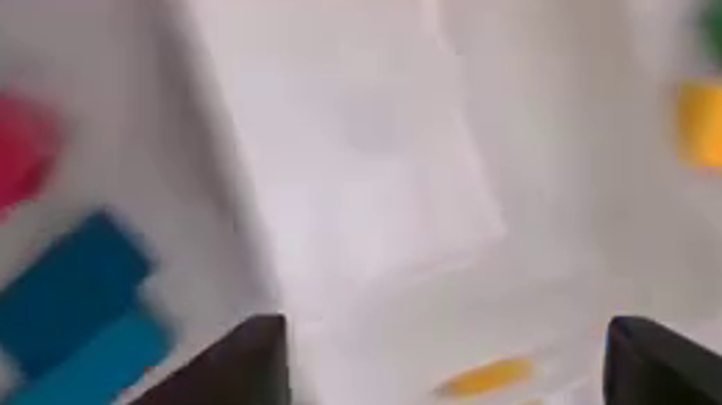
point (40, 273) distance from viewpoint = 31.8 cm
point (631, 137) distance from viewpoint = 31.0 cm
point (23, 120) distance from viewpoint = 27.9 cm
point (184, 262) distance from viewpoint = 33.6 cm
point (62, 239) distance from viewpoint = 31.9 cm
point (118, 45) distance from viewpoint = 32.2 cm
